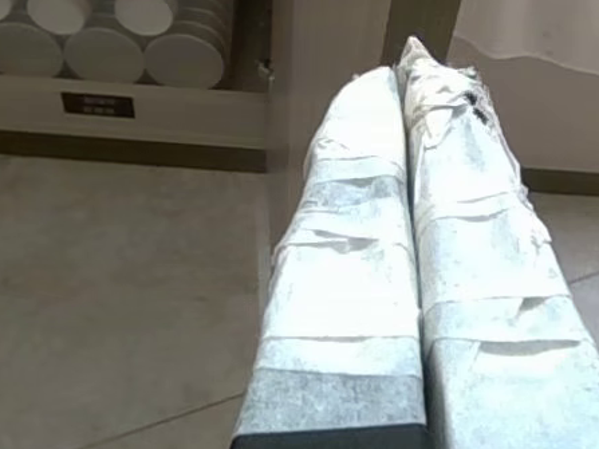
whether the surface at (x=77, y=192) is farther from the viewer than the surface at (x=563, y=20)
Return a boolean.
True
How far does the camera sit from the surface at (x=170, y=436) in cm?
Looks like 76.9 cm.
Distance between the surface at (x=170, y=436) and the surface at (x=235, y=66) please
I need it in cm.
Approximately 36.1 cm.
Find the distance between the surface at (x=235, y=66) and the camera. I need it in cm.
Close to 87.5 cm.
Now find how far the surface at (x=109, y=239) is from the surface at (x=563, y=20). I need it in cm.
The distance is about 48.4 cm.
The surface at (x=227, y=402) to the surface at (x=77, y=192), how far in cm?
28.4 cm
